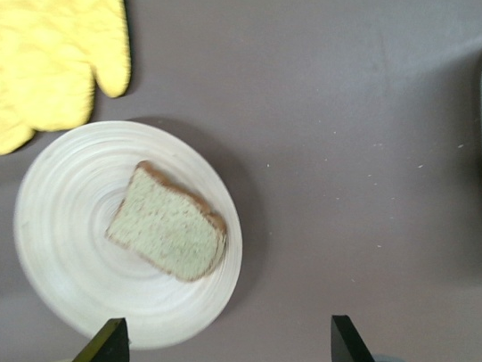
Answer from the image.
Which half of the photo should I crop off to keep the part of the plate seen at (x=86, y=278), left or right?
A) right
B) left
A)
Someone sharing the camera's viewpoint is told to glance toward the plate seen at (x=86, y=278). With 12 o'clock straight ahead, should they glance nearer 3 o'clock or 9 o'clock?
A) 3 o'clock
B) 9 o'clock
B)
